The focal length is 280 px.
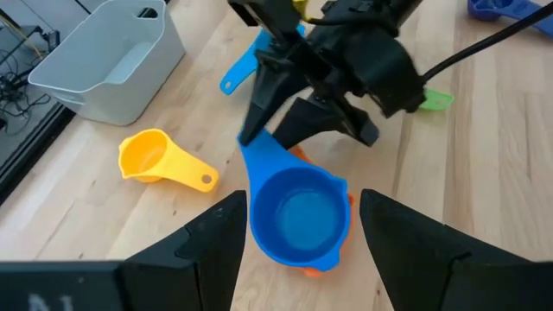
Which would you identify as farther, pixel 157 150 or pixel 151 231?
pixel 157 150

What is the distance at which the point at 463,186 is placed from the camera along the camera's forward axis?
26.7 centimetres

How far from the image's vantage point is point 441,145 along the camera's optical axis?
0.962 ft

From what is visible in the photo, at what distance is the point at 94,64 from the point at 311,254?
18.26 inches

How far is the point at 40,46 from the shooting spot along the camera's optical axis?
2.30 meters

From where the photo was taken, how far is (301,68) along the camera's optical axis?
21.1 centimetres

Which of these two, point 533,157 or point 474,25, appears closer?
point 533,157

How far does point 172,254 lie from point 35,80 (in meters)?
0.47

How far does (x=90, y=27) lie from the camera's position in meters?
0.44

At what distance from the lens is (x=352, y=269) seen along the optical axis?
249 millimetres

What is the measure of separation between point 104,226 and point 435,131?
392mm

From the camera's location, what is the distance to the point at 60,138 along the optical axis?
16.78 inches

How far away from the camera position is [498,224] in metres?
0.24

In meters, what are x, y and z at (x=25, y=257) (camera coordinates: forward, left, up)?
(0.328, 0.299, -0.117)

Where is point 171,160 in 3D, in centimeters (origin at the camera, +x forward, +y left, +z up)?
(31.6, 12.1, -0.2)

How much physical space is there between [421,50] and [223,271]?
1.302 feet

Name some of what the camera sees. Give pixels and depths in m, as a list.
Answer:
- blue measuring cup (297,215): 0.249 m

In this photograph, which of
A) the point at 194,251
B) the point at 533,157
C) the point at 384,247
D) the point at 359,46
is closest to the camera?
the point at 194,251
